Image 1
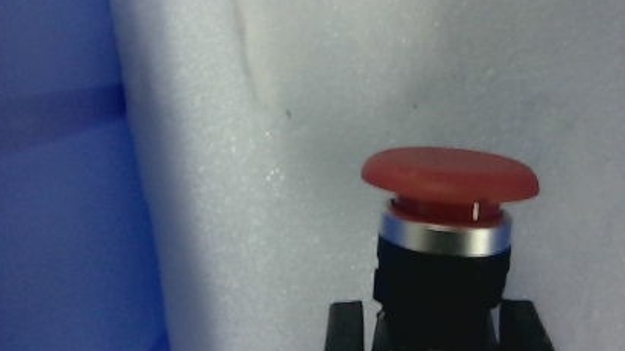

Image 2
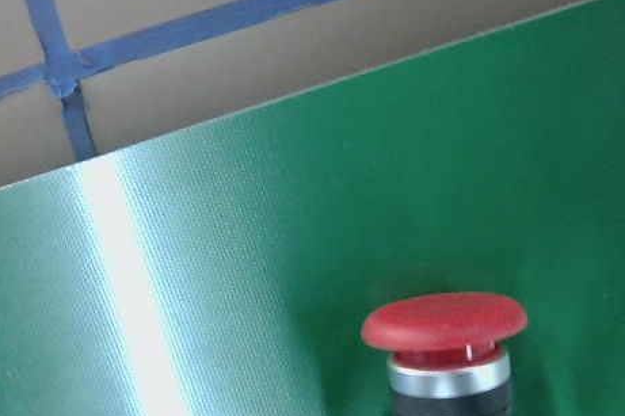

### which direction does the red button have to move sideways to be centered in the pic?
left

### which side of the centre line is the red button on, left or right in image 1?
right

